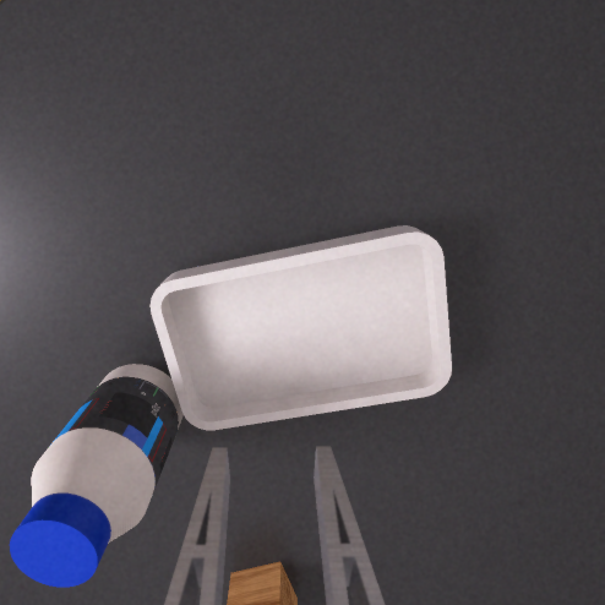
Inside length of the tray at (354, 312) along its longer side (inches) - 4.7 in
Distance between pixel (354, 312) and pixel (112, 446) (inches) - 4.8 in
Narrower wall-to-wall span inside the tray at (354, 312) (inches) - 2.7 in
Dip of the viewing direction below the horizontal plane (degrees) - 72 degrees
